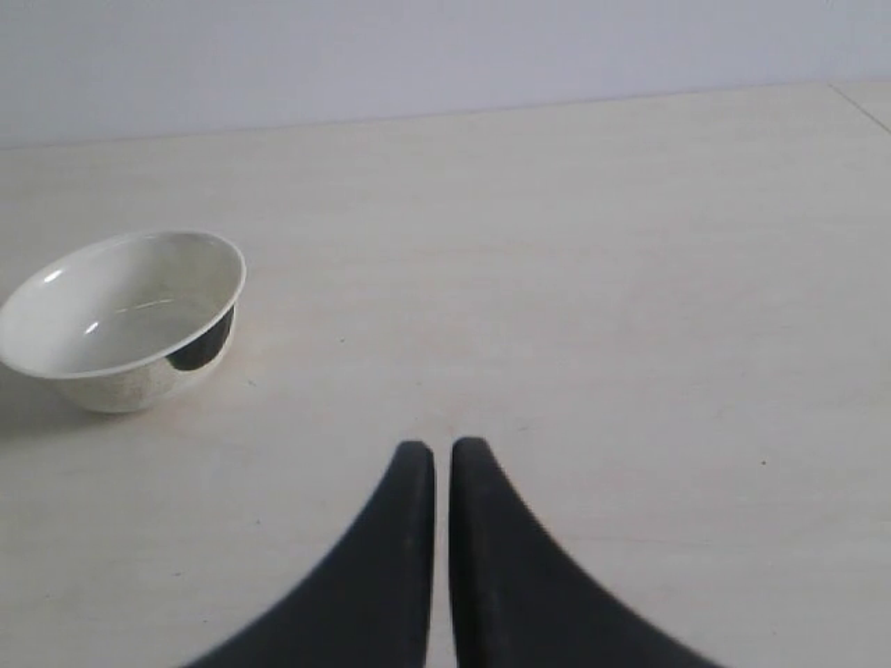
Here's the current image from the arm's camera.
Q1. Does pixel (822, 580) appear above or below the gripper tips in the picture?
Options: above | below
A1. below

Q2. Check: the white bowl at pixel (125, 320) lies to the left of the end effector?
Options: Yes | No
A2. Yes

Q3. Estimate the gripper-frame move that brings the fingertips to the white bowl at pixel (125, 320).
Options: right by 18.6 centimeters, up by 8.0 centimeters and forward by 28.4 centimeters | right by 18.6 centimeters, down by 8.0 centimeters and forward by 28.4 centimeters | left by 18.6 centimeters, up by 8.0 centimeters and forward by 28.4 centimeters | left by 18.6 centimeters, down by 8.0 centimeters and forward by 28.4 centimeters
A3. left by 18.6 centimeters, down by 8.0 centimeters and forward by 28.4 centimeters

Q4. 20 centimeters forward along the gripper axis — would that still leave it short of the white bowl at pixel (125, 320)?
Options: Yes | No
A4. Yes

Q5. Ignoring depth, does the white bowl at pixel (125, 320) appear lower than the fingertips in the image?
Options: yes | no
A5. no

